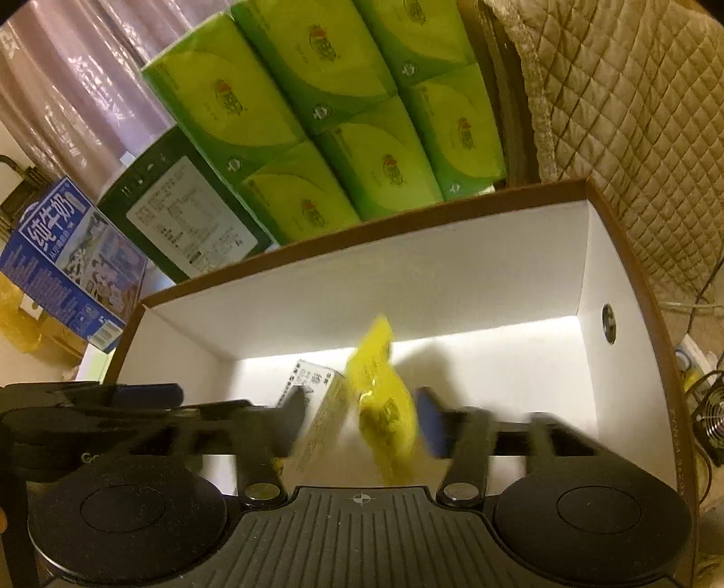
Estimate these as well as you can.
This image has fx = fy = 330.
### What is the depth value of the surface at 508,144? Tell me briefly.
From the lens, the surface at 508,144 is about 331 mm away.

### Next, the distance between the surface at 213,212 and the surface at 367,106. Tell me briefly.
The real-world distance between the surface at 213,212 and the surface at 367,106 is approximately 215 mm.

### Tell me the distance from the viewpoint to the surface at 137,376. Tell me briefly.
The range from the camera to the surface at 137,376 is 239 mm.

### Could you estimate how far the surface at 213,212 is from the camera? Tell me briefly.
The surface at 213,212 is at a depth of 350 mm.

